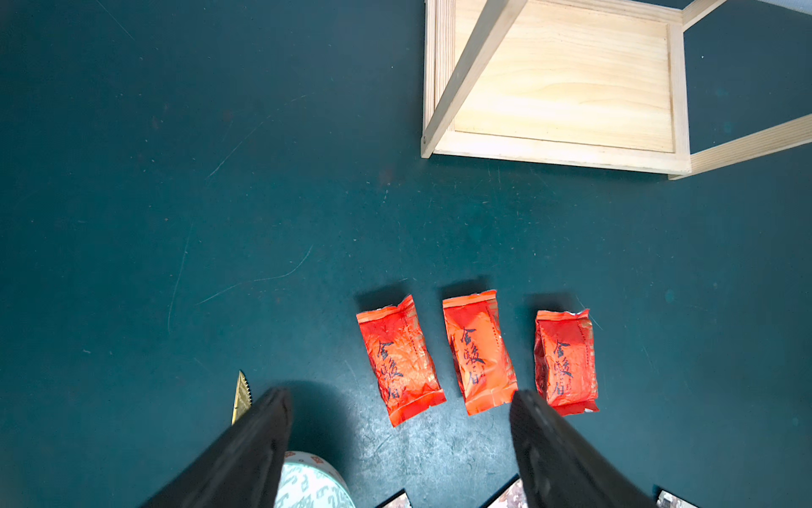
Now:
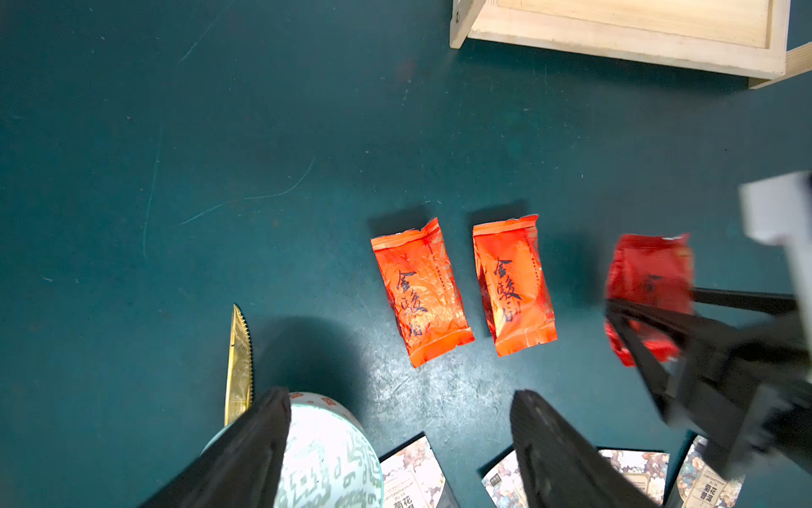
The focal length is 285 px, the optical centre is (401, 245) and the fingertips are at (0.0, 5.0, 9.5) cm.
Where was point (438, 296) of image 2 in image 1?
[412, 363]
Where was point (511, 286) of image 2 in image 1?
[475, 352]
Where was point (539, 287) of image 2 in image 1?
[500, 352]
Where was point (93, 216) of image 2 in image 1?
[130, 298]
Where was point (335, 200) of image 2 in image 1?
[328, 279]
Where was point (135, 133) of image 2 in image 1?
[170, 230]
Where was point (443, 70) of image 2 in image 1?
[416, 174]
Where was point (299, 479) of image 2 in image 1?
out of view
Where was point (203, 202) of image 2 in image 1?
[219, 284]
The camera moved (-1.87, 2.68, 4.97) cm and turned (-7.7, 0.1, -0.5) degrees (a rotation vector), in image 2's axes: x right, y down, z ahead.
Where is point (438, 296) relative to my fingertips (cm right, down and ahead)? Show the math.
In image 1: (412, 363)
Lens distortion: small
Corrected for the turn = (412, 363) rotated by (7.7, -0.1, 0.5) degrees = (410, 320)
Shift in x = 410 - 438 = -28 px
Pixels from centre = 410 - 401 = 9 px
Depth = (focal length × move right - pixels from centre × move ahead) / shift = (285 × (-1.87) - 9 × 4.97) / (-28) = (-532.95 - 44.73) / (-28) = -577.68 / (-28) = 20.6 cm
Right of the camera ≈ 2.7 cm
Down from the camera ≈ 3.4 cm
Offset = (right, down, depth) - fingertips = (2.7, 3.4, 20.6) - (0.0, 5.0, 9.5) = (2.7, -1.6, 11.1) cm
Between the fingers? no
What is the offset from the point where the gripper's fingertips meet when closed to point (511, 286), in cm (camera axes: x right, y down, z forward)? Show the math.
In image 1: (475, 352)
Lens distortion: small
Corrected for the turn = (475, 352) rotated by (7.7, -0.1, 0.5) degrees = (471, 311)
Shift in x = 471 - 511 = -40 px
Pixels from centre = 471 - 401 = 70 px
Depth = (focal length × move right - pixels from centre × move ahead) / shift = (285 × (-1.87) - 70 × 4.97) / (-40) = (-532.95 - 347.9) / (-40) = -880.85 / (-40) = 22.0 cm
Right of the camera ≈ 8.5 cm
Down from the camera ≈ 3.0 cm
Offset = (right, down, depth) - fingertips = (8.5, 3.0, 22.0) - (0.0, 5.0, 9.5) = (8.5, -2.0, 12.5) cm
Between the fingers? no
